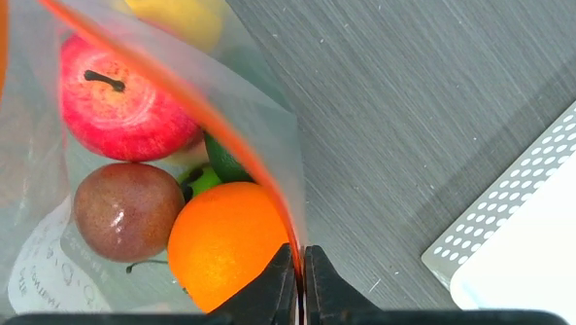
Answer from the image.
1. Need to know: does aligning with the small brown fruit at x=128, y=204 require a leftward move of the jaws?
Yes.
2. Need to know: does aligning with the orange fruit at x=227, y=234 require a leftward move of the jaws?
Yes.
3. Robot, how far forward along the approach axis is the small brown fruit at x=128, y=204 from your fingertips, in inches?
~1.4 inches.
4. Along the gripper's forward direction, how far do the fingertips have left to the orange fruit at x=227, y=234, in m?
~0.022 meters.
